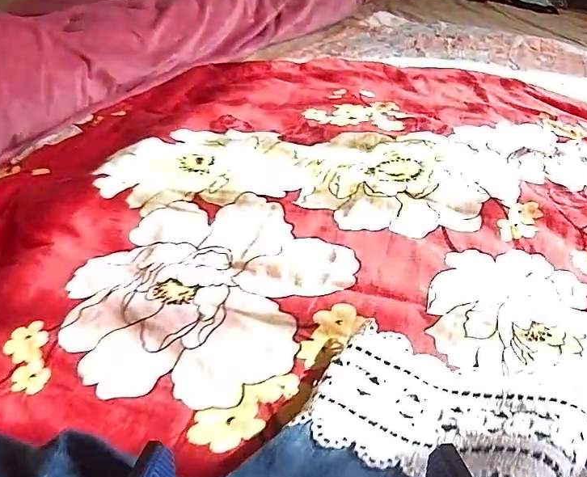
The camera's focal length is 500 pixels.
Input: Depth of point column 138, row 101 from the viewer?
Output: Point column 138, row 101 sits about 0.616 metres away.
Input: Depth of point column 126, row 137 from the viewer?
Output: Point column 126, row 137 sits about 0.472 metres away.
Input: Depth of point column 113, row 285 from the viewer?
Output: Point column 113, row 285 sits about 0.286 metres away.
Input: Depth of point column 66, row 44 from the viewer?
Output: Point column 66, row 44 sits about 0.542 metres away.
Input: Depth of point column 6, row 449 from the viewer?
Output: Point column 6, row 449 sits about 0.181 metres away.
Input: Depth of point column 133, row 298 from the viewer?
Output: Point column 133, row 298 sits about 0.273 metres away.
